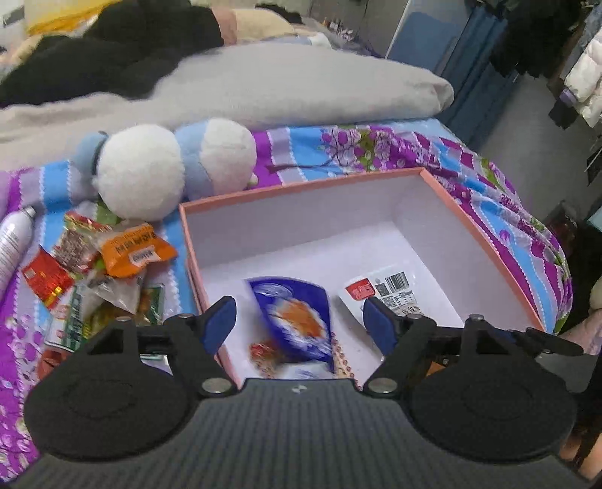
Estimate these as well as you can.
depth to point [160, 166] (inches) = 12.0
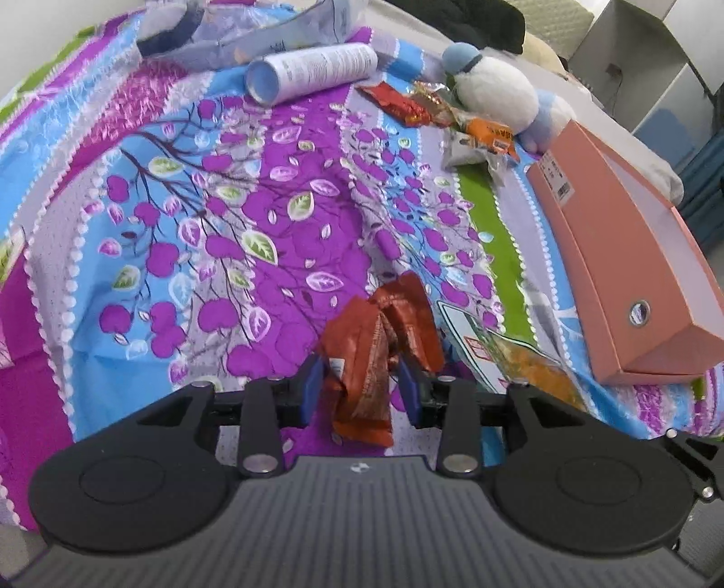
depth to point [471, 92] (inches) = 17.1
